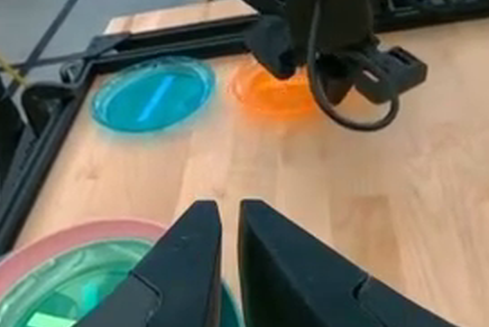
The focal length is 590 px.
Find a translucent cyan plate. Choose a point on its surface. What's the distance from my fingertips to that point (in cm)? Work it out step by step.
Where the fingertips would meet: at (230, 236), depth: about 11.0 cm
Translucent cyan plate: at (154, 94), depth: about 74.3 cm
Ahead = object depth - fingertip depth = 74.3 - 11.0 = 63.3 cm
Right of the fingertips: about -3.8 cm
Down from the fingertips: about -6.9 cm
Distance = sqrt(ahead^2 + right^2 + down^2) = sqrt(63.3^2 + (-3.8)^2 + (-6.9)^2) = 63.8 cm
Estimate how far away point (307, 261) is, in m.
0.079
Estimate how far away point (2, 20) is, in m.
3.950
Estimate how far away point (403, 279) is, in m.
0.435
